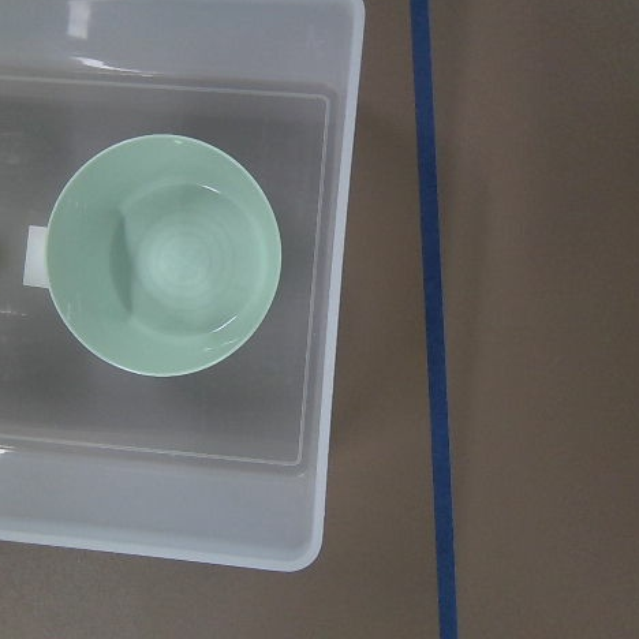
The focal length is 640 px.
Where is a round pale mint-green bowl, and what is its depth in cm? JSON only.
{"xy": [164, 253], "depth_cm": 36.2}
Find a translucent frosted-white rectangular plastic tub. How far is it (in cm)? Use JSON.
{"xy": [7, 434], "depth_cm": 37.0}
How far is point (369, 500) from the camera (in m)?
0.358
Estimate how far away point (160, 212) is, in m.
0.362
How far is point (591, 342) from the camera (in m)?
0.348
